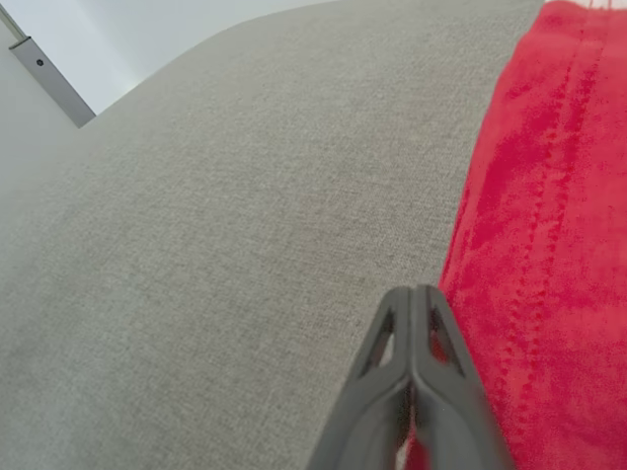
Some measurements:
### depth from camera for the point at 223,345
Roughly 19 cm.

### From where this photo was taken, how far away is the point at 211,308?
Roughly 21 cm.

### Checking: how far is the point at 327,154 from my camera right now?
Roughly 25 cm.

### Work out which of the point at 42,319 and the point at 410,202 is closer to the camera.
The point at 410,202.

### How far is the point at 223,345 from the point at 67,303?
Roughly 13 cm.

